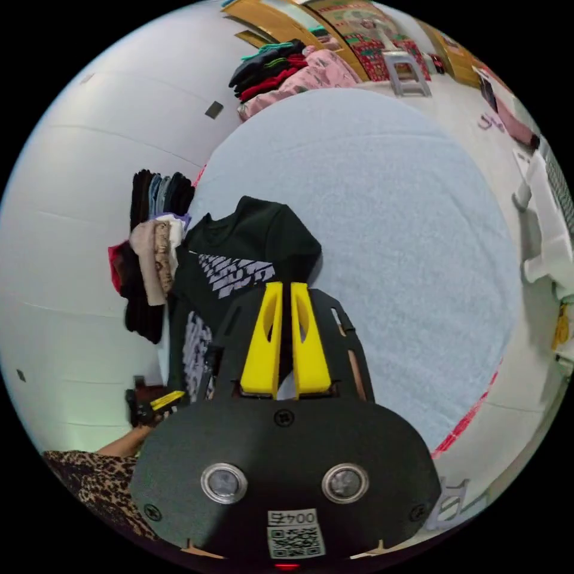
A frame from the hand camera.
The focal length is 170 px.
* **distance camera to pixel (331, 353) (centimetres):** 7.1
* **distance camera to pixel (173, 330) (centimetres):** 56.7
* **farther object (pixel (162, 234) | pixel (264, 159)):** pixel (162, 234)
